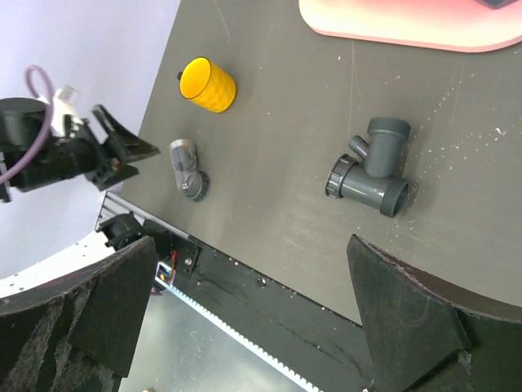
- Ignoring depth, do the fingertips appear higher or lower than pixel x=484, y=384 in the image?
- higher
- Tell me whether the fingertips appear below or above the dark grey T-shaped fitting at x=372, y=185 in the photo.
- below
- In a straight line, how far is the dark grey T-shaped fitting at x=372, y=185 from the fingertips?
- 32.7 centimetres
